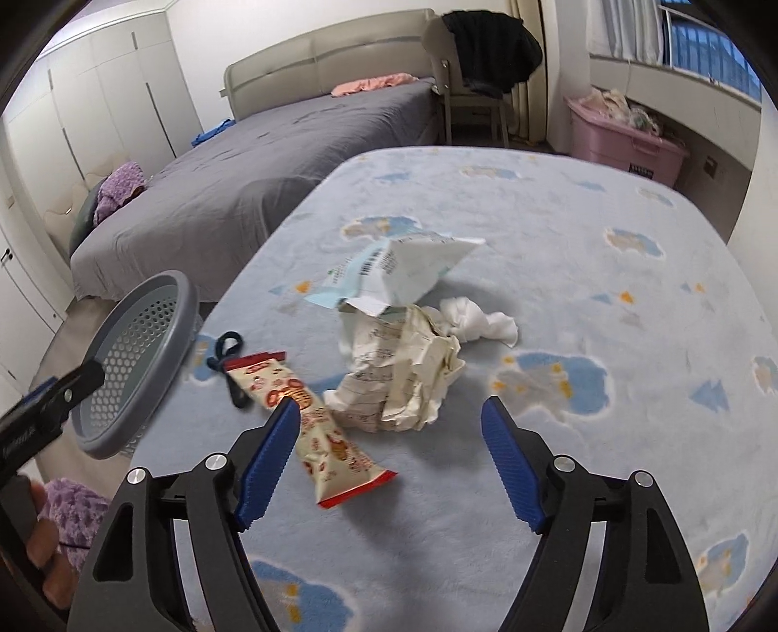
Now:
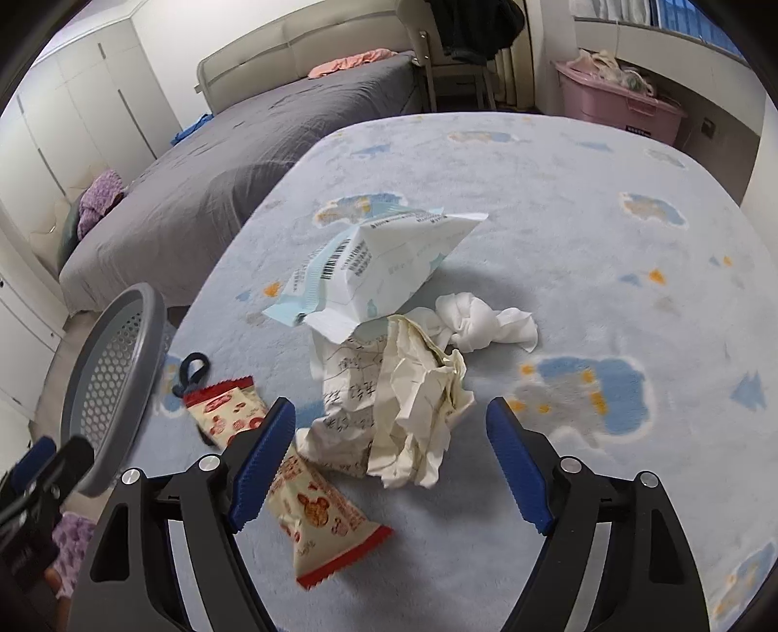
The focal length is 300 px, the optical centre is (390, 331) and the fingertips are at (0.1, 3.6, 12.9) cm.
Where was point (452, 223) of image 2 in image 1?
[458, 244]
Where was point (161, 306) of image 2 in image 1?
[194, 292]
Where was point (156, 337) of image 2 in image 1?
[189, 318]
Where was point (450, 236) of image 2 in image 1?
[455, 254]
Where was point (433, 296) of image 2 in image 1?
[437, 299]
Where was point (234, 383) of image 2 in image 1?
[270, 355]
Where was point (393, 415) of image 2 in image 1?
[405, 371]
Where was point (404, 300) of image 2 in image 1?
[417, 298]
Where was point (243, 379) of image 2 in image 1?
[278, 354]
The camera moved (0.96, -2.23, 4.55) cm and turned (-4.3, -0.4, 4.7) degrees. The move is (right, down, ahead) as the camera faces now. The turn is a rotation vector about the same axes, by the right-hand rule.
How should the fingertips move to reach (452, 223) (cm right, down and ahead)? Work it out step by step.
In image 1: (458, 244)
Lens distortion: small
With the camera's turn undone = (458, 244) rotated by (4.3, 0.4, -4.7) degrees = (453, 213)
Parallax in y = 213 - 223 = -10 px
Pixels from centre = 213 - 331 = -118 px
Depth = (focal length · move down - pixels from centre · move ahead) / parallax = (300 · (-2.23) - (-118) · 4.55) / (-10) = (-669 - (-536.9)) / (-10) = -132.1 / (-10) = 13.2 cm
Right of the camera ≈ 2.9 cm
Down from the camera ≈ -5.1 cm
Offset = (right, down, depth) - fingertips = (2.9, -5.1, 13.2) - (0.1, 3.6, 12.9) = (2.8, -8.7, 0.3) cm
Is that point where the fingertips would close? no
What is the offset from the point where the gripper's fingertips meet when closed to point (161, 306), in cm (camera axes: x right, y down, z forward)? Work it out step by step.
In image 1: (194, 292)
Lens distortion: too large to triangulate
Estimated depth ≈ 23.9 cm
Right of the camera ≈ -23.4 cm
Down from the camera ≈ -2.6 cm
Offset = (right, down, depth) - fingertips = (-23.4, -2.6, 23.9) - (0.1, 3.6, 12.9) = (-23.5, -6.2, 11.0) cm
Is that point where the fingertips would close? no
